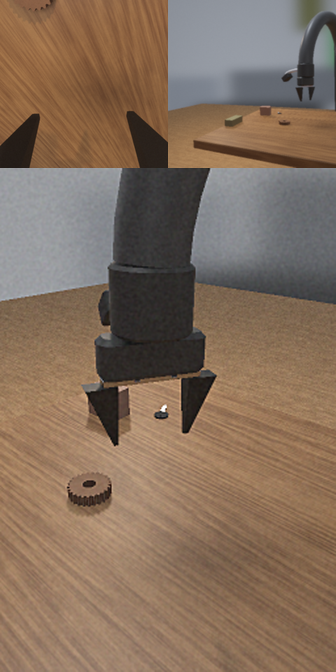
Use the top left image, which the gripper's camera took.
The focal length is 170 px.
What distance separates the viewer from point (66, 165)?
363 mm

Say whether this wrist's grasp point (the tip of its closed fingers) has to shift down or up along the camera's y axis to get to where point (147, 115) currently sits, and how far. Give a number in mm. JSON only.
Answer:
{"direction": "down", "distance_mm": 28}

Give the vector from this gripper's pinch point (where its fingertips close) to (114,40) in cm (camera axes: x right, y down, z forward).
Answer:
(3.7, -7.5, 7.5)

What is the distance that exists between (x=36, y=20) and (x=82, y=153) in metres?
0.26

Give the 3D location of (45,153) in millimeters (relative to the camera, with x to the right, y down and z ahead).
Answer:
(-77, 138, 338)

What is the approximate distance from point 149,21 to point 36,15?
0.13m

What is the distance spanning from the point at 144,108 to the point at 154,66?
0.08 metres

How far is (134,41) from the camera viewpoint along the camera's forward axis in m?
0.20

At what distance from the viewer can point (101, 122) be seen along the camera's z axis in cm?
28.5

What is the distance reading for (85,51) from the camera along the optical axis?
8.32 inches

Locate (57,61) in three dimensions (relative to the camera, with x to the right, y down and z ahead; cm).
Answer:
(-3.5, -2.9, 22.0)

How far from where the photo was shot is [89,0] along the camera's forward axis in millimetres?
178

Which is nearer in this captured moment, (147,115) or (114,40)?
(114,40)

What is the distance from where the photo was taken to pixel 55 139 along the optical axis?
0.31 meters

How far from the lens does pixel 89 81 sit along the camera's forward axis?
0.779 ft

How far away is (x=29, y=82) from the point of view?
23.9cm

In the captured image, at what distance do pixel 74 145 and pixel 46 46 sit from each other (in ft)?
0.66

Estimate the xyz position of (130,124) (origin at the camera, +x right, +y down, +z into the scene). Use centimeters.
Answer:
(3.3, 2.8, 11.7)

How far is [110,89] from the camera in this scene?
0.805 ft

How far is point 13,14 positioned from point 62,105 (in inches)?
5.56
